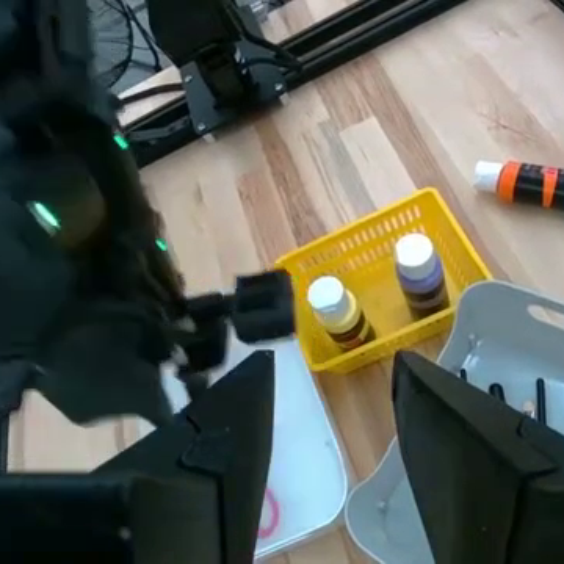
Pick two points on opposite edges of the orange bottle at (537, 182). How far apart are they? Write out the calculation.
True size ≈ 3.1 cm
Edges: (535, 203), (540, 165)
Size in pixels = √((540 - 535)² + (203 - 165)²) = 38 px
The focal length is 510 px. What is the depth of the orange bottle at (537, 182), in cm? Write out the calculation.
Distance from the camera = focal length · true size / size in pixels = 510 · 3.1 / 38 = 41.6 cm
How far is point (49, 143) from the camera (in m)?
0.216
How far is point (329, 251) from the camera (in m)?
0.455
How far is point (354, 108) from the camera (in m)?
0.588
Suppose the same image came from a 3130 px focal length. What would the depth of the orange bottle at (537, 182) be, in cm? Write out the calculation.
Distance from the camera = focal length · true size / size in pixels = 3130 · 3.1 / 38 = 255.3 cm
